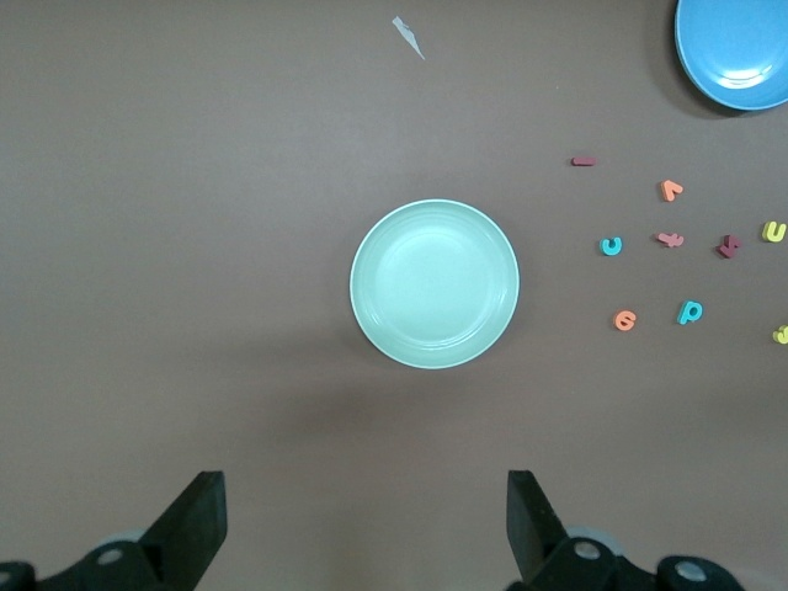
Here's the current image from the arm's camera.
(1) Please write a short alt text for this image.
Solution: Overhead view of plates and colorful letter-shaped pieces on a grey-brown surface, with a robot gripper in front.
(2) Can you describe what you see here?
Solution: Two plates and a scattering of small colorful letter-like pieces lie on a plain grey-brown surface, with two dark gripper fingers at the bottom edge.
(3) How far would my fingertips travel in a straight line to get to the green plate @ (435, 283)?
Solution: about 421 mm
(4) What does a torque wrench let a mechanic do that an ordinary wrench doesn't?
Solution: It lets them tighten a bolt to a specific, measured torque.
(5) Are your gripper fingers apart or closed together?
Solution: Wide apart
